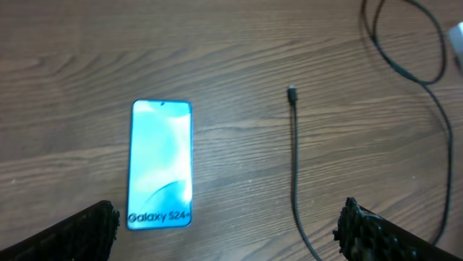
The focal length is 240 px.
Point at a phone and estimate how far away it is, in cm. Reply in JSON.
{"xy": [160, 191], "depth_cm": 28.3}
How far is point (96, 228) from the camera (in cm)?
8.3
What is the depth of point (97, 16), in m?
0.317
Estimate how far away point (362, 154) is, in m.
0.374
